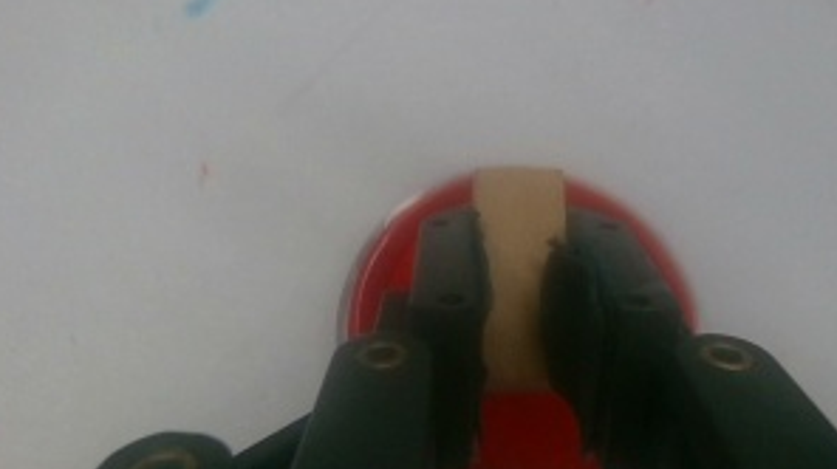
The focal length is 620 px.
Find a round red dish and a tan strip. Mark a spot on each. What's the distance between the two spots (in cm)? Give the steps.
Round red dish: pixel (527, 456), depth ~ 11.9 cm
Tan strip: pixel (521, 266), depth ~ 9.7 cm
Offset in the image plane ~ 3.8 cm
Depth offset = 11.9 - 9.7 = 2.2 cm
Straight-line distance = sqrt(offset in the image plane**2 + depth offset**2) = sqrt(3.8**2 + 2.2**2) = 4.4 cm
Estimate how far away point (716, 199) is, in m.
0.17
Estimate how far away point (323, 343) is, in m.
0.14
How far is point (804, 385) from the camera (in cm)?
14.5
